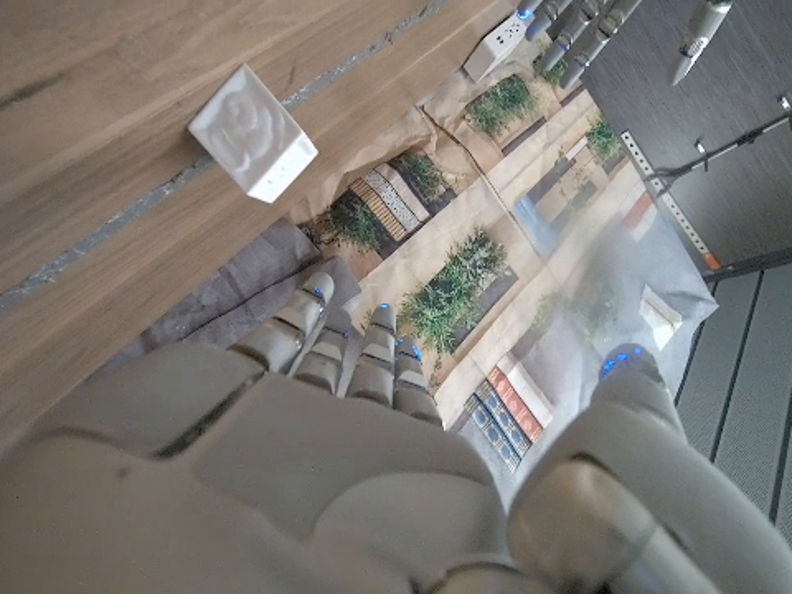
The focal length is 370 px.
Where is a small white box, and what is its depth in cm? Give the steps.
Position in the image: (246, 129)
Opposite edges: (222, 165), (283, 109)
Size in the image = √((283 - 222)² + (165 - 109)²) = 83 px
Real size ≈ 5.0 cm
Depth = focal length × real size / size in the image = 370 × 5.0 / 83 = 22.3 cm
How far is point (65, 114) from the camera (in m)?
0.161
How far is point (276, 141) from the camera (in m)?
0.233
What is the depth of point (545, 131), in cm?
81.4
